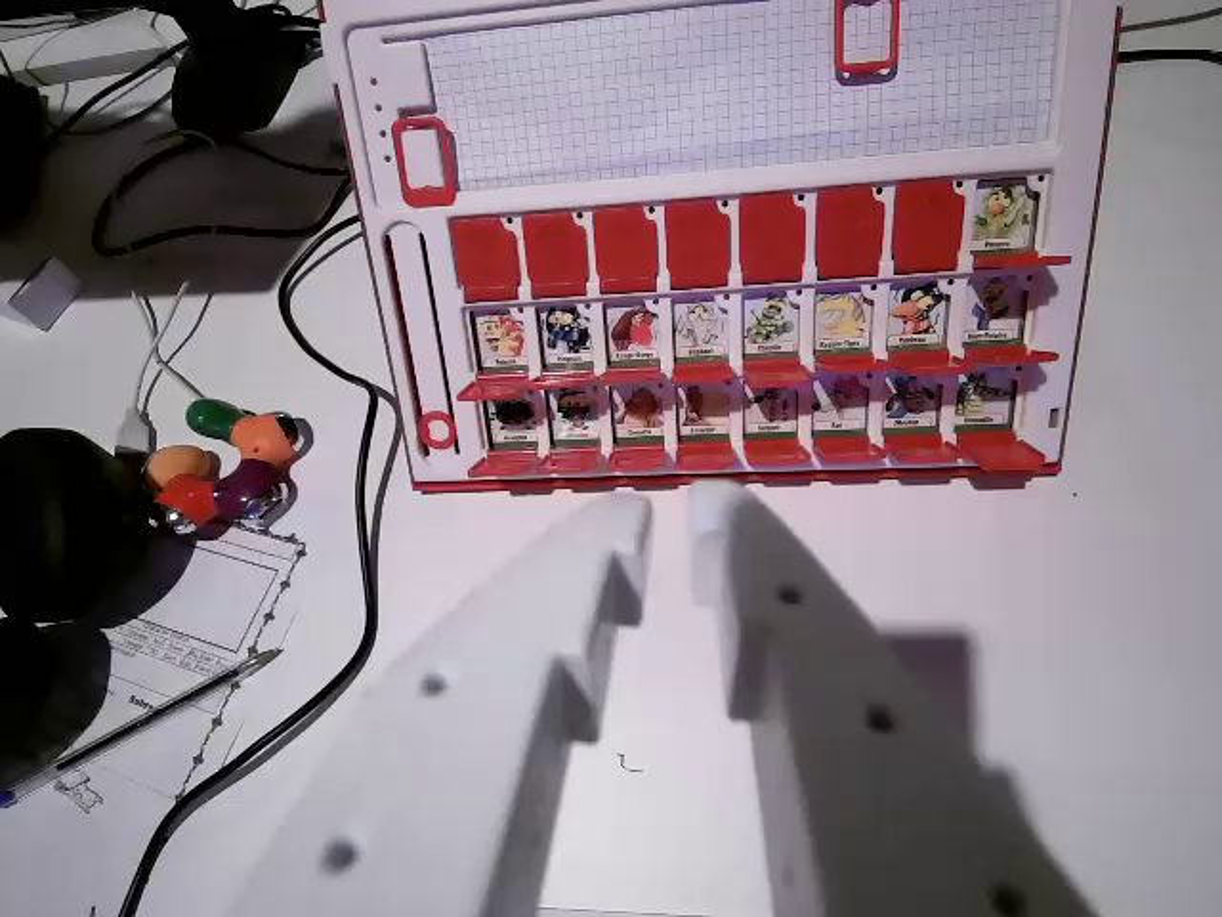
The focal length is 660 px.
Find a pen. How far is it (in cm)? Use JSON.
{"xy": [172, 703], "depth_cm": 31.3}
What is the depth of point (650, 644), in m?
0.298
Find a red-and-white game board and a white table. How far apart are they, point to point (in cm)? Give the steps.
Red-and-white game board: at (728, 249), depth ≈ 28.7 cm
White table: at (1146, 631), depth ≈ 28.0 cm
Offset across the image ≈ 24.0 cm
Depth offset = 28.7 - 28.0 = 0.7 cm
Total distance = √(offset across the image² + depth offset²) = √(24.0² + 0.7²) = 24.0 cm
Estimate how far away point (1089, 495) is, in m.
0.306
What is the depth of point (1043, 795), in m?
0.258
